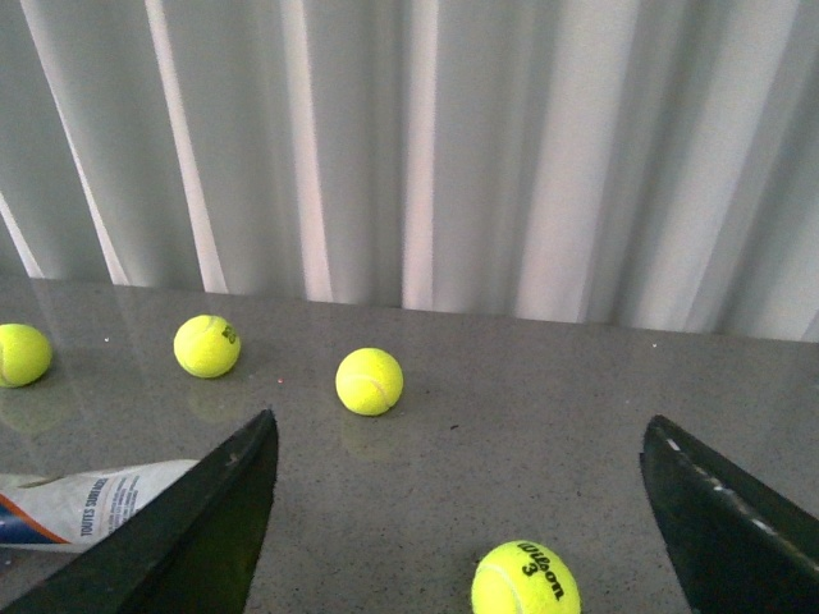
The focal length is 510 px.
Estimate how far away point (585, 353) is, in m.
0.636
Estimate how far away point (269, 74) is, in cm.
60.1
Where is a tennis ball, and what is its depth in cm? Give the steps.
Pixel: (524, 580)
Edge pixels: (474, 576), (572, 576)
Size in the image = 572 - 474 = 98 px
Physical size: about 6.1 cm
Depth = focal length * physical size / size in the image = 510 * 6.1 / 98 = 31.7 cm
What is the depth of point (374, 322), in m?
0.690
